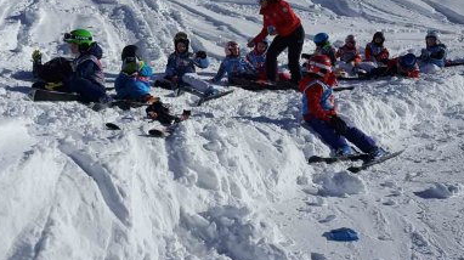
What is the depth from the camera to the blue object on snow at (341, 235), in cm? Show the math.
Edges: (323, 234), (358, 234)
Physical span across the line of sight ≈ 25.4 cm
Span in the image = 358 - 323 = 35 px
Focal length ≈ 650 px
Distance = focal length * physical span / span in the image = 650 * 25.4 / 35 = 471.7 cm
